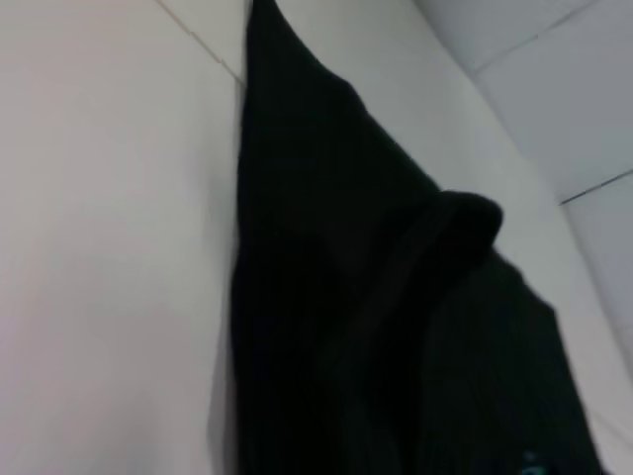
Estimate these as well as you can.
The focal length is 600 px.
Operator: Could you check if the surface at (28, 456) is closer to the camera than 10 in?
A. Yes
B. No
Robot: A
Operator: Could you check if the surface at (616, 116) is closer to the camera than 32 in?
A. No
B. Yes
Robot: A
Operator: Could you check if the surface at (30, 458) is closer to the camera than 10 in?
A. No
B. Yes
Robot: B
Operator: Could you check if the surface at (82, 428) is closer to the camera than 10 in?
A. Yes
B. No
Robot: A
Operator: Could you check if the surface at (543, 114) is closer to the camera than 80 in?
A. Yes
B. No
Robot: A
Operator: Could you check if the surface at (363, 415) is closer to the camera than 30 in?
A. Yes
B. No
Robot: A
